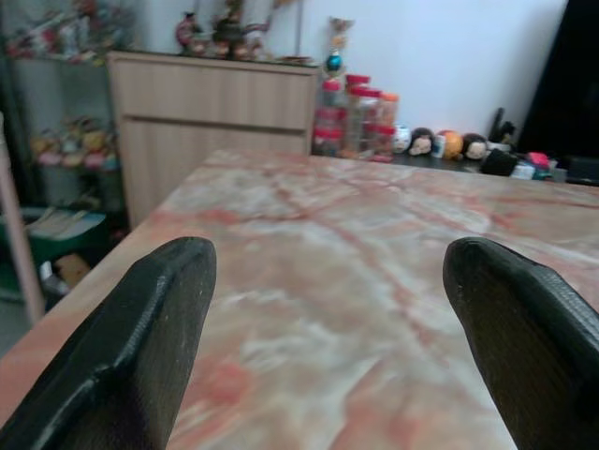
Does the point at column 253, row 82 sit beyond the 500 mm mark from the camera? Yes.
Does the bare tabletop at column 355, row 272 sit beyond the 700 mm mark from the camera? No.
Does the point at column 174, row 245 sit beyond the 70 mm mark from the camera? Yes.
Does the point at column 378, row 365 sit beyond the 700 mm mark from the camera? No.
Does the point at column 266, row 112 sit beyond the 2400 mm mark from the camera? No.
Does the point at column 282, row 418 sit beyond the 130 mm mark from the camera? Yes.
